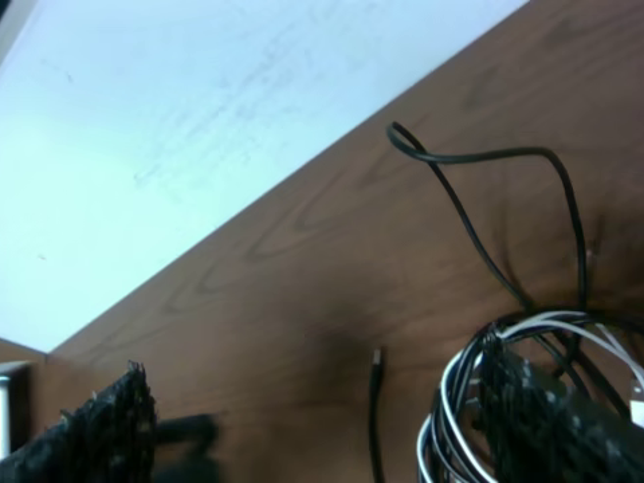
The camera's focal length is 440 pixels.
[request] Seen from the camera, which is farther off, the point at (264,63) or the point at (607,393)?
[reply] the point at (264,63)
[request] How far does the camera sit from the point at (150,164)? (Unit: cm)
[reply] about 59.5 centimeters
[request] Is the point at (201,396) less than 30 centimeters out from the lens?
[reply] nope
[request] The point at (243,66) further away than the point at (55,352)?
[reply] nope
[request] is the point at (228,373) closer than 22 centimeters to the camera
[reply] nope
